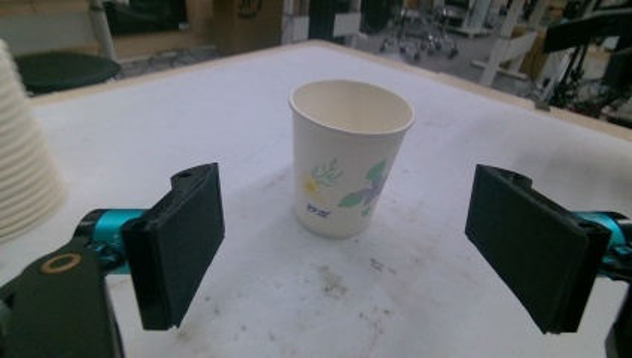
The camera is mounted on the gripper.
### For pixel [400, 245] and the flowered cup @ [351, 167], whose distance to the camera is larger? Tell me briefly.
Pixel [400, 245] sits farther back.

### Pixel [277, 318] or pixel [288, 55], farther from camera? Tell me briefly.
Pixel [288, 55], I'd say.

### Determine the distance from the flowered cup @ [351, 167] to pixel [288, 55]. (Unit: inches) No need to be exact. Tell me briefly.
The distance is about 16 in.

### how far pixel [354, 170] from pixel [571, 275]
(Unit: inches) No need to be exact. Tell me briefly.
4 in

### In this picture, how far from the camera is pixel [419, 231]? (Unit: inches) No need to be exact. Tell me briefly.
It's 9 in away.

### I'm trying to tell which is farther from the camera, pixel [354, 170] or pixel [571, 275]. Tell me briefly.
Pixel [354, 170] is more distant.

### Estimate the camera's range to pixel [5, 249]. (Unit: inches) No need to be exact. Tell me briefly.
The camera is 7 in from pixel [5, 249].

